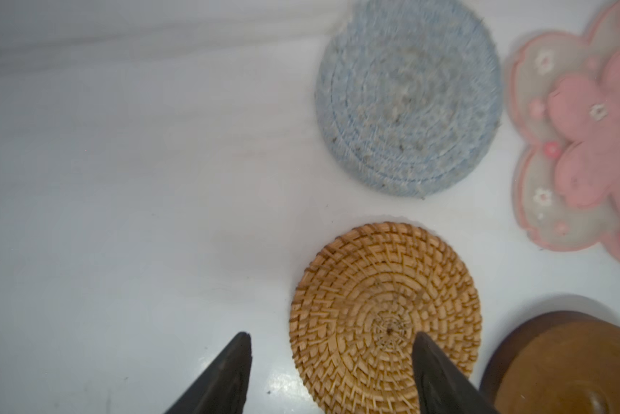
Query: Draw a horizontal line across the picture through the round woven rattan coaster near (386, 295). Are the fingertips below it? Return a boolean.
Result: true
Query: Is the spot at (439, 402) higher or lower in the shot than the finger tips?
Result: lower
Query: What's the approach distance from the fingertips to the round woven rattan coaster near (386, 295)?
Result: approximately 3.6cm
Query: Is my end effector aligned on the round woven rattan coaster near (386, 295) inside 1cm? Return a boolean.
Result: false
